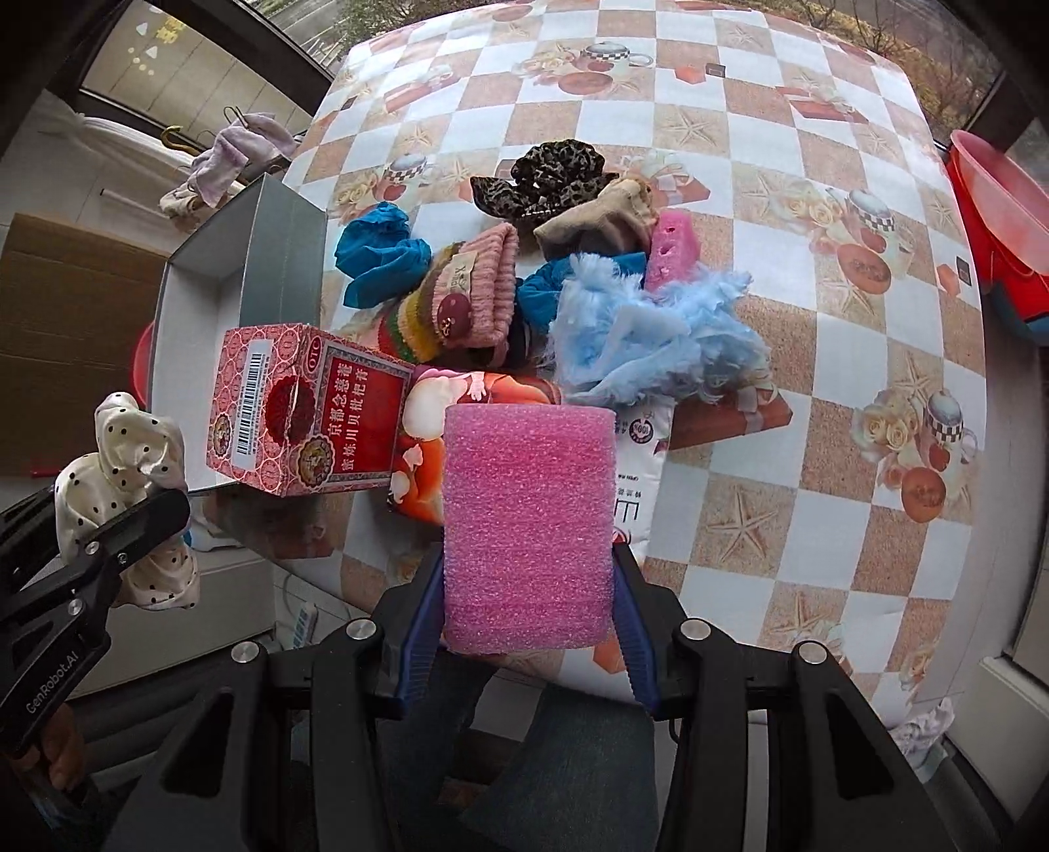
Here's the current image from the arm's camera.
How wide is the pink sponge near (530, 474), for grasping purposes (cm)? That'd be about 4 centimeters.
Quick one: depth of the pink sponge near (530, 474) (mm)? The depth is 104 millimeters.
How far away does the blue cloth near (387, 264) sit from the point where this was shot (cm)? Its depth is about 25 centimeters.
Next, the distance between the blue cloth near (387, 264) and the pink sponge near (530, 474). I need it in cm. That's roughly 22 centimeters.
